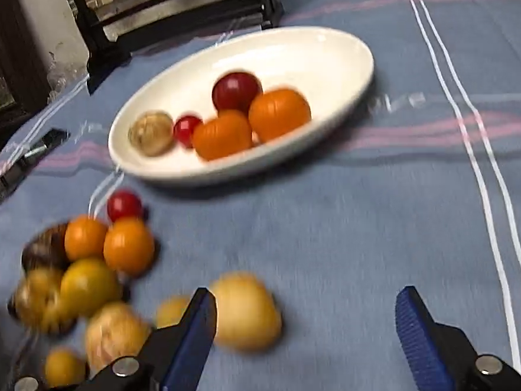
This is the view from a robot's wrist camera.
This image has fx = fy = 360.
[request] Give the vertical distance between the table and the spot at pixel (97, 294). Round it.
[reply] 0.02 m.
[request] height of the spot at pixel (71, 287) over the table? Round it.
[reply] 0.03 m.
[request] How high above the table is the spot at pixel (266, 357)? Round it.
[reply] 0.00 m.
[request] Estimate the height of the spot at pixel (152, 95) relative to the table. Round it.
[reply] 0.02 m.
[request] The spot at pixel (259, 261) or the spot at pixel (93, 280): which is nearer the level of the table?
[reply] The spot at pixel (259, 261).
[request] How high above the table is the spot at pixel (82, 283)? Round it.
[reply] 0.03 m.
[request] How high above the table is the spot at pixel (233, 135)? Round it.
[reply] 0.03 m.
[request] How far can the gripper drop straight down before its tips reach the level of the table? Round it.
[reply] 0.04 m.
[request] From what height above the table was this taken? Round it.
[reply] 0.16 m.
